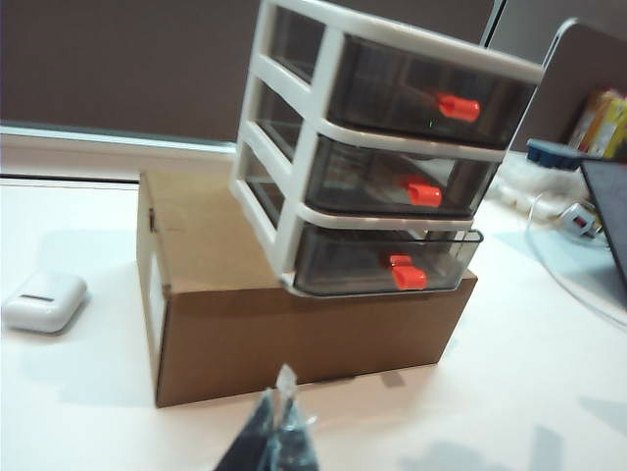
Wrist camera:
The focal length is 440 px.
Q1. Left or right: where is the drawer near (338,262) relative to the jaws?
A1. Right, no doubt.

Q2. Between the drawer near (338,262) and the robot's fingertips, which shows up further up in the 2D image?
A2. The drawer near (338,262) is further up in the 2D image.

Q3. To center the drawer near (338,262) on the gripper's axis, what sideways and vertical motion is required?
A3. Shift 0.018 metres right and 0.068 metres down.

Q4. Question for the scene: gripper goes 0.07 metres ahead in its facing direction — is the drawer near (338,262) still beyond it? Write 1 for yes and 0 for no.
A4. 1

